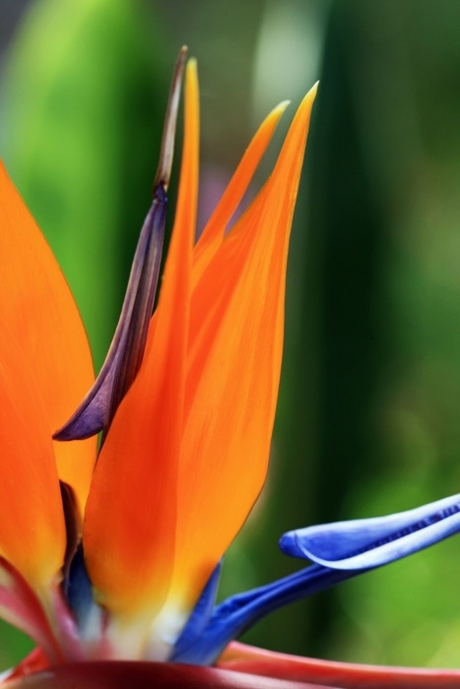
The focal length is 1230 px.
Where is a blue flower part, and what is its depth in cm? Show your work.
Position in the image: (249, 612)
Edge pixels: (170, 657), (358, 573)
Apparent size = sqrt((358 - 170)**2 + (657 - 573)**2) = 206 px
Physical size ~ 3.8 cm
Distance from the camera = focal length * physical size / apparent size = 1230 * 3.8 / 206 = 22.7 cm
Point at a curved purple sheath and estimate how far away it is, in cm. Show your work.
Position in the image: (133, 298)
Edge pixels: (95, 434), (186, 50)
Apparent size = sqrt((186 - 95)**2 + (434 - 50)**2) = 395 px
Physical size ~ 6.5 cm
Distance from the camera = focal length * physical size / apparent size = 1230 * 6.5 / 395 = 20.2 cm
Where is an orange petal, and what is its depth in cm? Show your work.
Position in the image: (147, 431)
Edge pixels: (119, 612), (194, 65)
Apparent size = sqrt((194 - 119)**2 + (612 - 65)**2) = 552 px
Physical size ~ 9.2 cm
Distance from the camera = focal length * physical size / apparent size = 1230 * 9.2 / 552 = 20.5 cm
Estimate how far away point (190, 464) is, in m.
0.212
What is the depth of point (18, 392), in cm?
20.6
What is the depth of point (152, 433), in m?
0.202
